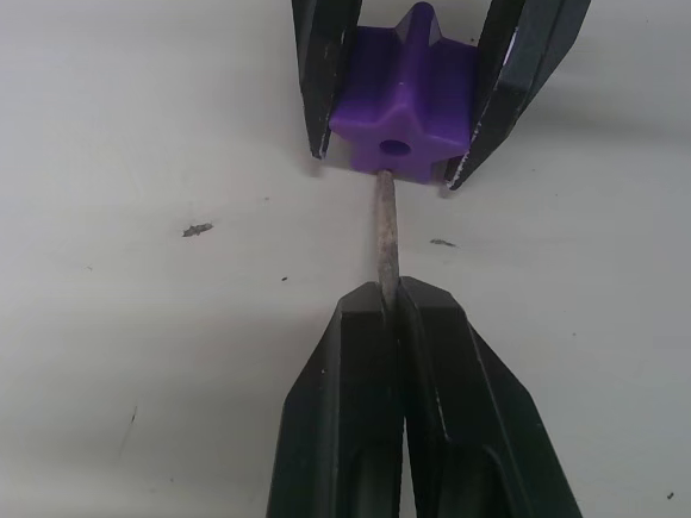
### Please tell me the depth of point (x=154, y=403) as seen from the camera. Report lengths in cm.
around 9.8 centimetres

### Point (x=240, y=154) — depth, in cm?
around 11.9 centimetres

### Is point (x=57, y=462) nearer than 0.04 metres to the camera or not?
no

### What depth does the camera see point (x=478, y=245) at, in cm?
around 11.1 centimetres

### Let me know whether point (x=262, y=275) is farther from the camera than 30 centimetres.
no

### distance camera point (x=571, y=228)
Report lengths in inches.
around 4.4 inches

